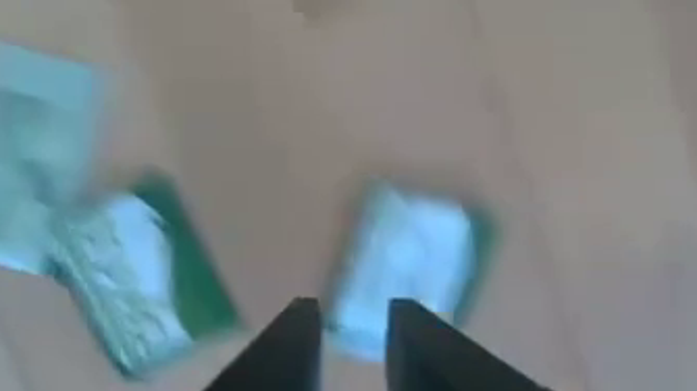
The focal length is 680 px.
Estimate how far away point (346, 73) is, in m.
0.194
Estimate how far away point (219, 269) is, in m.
0.203
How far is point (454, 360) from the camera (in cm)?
7.9
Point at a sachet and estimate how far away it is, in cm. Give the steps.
Location: (402, 271)
Opposite edges: (341, 256), (471, 300)
Span in the image = √((471 − 341)² + (300 − 256)²) = 137 px
Actual span ≈ 4.2 cm
Distance = focal length × actual span / span in the image = 680 × 4.2 / 137 = 20.8 cm
